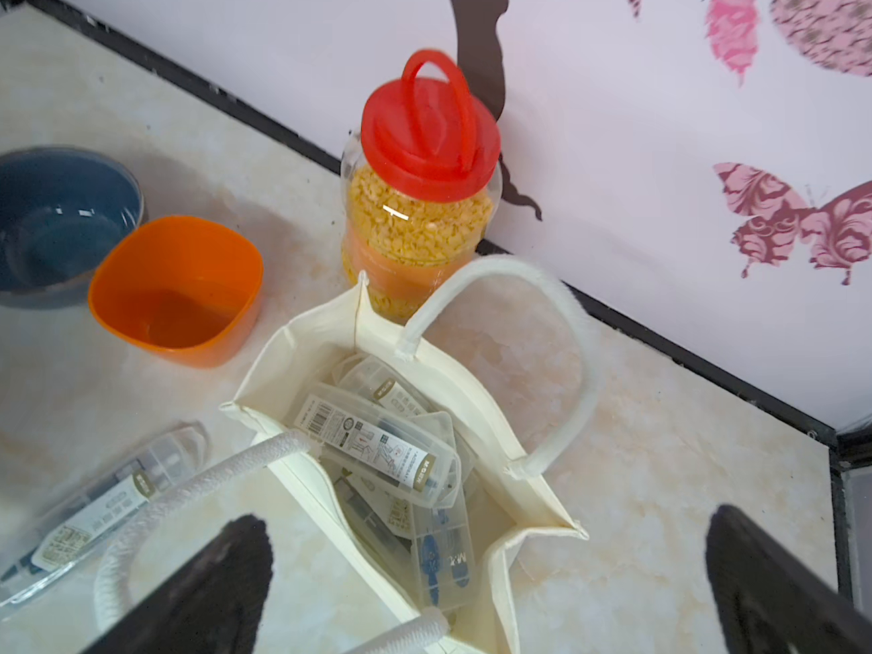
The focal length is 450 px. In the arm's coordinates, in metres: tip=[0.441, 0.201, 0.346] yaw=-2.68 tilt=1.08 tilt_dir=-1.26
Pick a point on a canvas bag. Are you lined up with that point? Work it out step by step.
Canvas bag: at (336, 321)
Going straight down, the gripper lands at: (373, 594)
Error right in the picture ≈ -0.059 m
Error up in the picture ≈ 0.156 m
Picture right, in the arm's axes = (cos(yaw), sin(yaw)) = (cos(-2.68), sin(-2.68)) = (-0.895, -0.445)
Picture up, in the arm's axes = (-sin(yaw), cos(yaw)) = (0.445, -0.895)
Move = error right * picture right + error up * picture up = -0.059 * (-0.895, -0.445) + 0.156 * (0.445, -0.895) = (0.122, -0.113) m
Goal = tip + move = (0.441, 0.201) + (0.122, -0.113) = (0.563, 0.088) m
Length of the move = sqrt(0.122^2 + (-0.113)^2) = 0.166 m
Lined up (within 0.02 m)? 0.166 >= 0.02, so no
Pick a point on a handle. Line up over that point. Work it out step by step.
Handle: at (497, 265)
Going straight down, the gripper lands at: (373, 594)
Error right in the picture ≈ 0.027 m
Error up in the picture ≈ 0.130 m
Picture right, in the arm's axes = (cos(yaw), sin(yaw)) = (cos(-2.68), sin(-2.68)) = (-0.895, -0.445)
Picture up, in the arm's axes = (-sin(yaw), cos(yaw)) = (0.445, -0.895)
Move = error right * picture right + error up * picture up = 0.027 * (-0.895, -0.445) + 0.130 * (0.445, -0.895) = (0.034, -0.128) m
Goal = tip + move = (0.441, 0.201) + (0.034, -0.128) = (0.475, 0.073) m
Length of the move = sqrt(0.034^2 + (-0.128)^2) = 0.132 m
Lined up already (within 0.02 m)? 0.132 >= 0.02, so no
